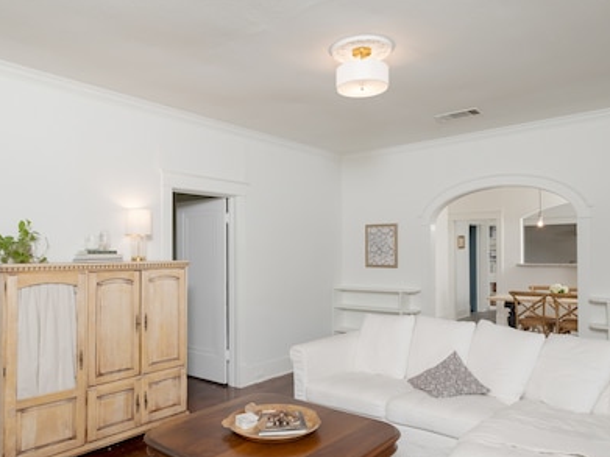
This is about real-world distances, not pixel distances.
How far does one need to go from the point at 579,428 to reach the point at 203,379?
12.8 ft

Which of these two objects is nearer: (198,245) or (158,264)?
(158,264)

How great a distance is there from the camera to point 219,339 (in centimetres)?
515

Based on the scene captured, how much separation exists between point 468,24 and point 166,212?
288cm

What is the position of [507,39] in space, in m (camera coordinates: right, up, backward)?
(1.27, 1.18, -3.08)

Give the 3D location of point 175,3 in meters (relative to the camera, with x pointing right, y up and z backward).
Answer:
(-0.69, 1.19, -2.58)

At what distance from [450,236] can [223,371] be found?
5973mm

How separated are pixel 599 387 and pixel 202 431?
7.72 feet

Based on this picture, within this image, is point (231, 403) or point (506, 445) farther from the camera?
point (231, 403)

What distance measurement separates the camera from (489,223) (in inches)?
405

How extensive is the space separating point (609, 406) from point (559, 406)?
0.85 ft

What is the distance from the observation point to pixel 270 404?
9.47ft

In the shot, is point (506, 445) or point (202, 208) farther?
point (202, 208)

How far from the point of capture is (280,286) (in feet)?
18.2

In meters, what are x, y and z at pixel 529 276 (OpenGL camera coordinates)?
(4.24, -0.93, -9.02)

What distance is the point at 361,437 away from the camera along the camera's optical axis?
2.47m

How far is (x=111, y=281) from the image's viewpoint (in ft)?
11.2

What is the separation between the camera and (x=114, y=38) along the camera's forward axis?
117 inches

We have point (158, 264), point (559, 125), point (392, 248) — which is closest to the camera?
point (158, 264)

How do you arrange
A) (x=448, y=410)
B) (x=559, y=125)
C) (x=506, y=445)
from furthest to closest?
(x=559, y=125)
(x=448, y=410)
(x=506, y=445)

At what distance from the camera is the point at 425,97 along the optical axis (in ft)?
13.7

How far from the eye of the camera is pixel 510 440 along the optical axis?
7.53ft

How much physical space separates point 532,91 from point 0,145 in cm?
415
